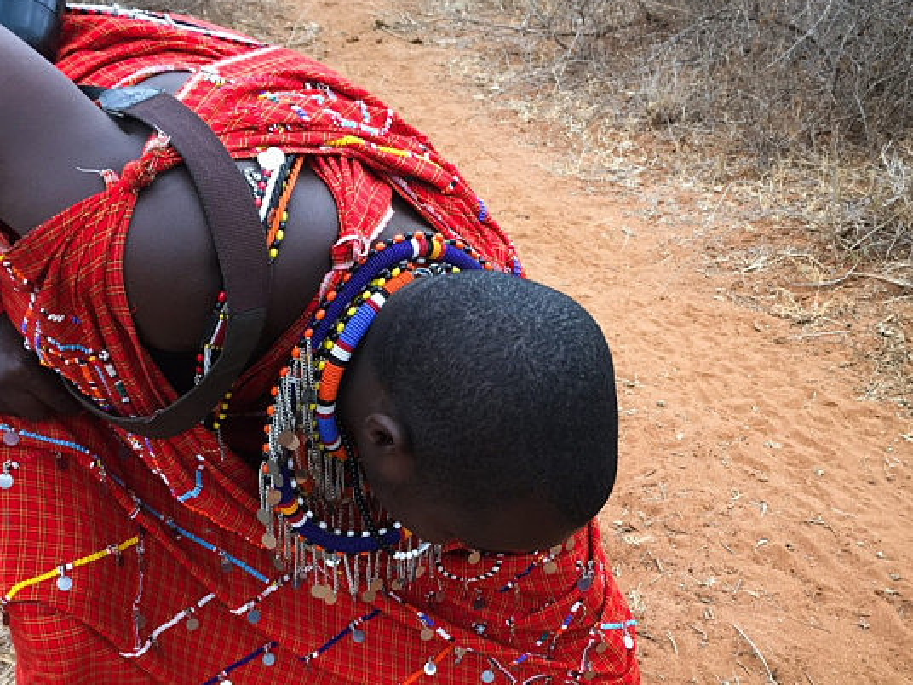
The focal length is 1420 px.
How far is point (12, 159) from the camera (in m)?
0.858
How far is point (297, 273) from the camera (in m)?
0.873
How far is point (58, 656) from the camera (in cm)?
97.9
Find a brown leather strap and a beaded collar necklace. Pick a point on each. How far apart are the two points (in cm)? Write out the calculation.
Brown leather strap: at (227, 246), depth ≈ 83.6 cm
Beaded collar necklace: at (324, 452), depth ≈ 92.5 cm
Offset in the image plane ≈ 13.0 cm
Depth offset = 92.5 - 83.6 = 8.9 cm
Total distance = √(offset in the image plane² + depth offset²) = √(13.0² + 8.9²) = 15.8 cm
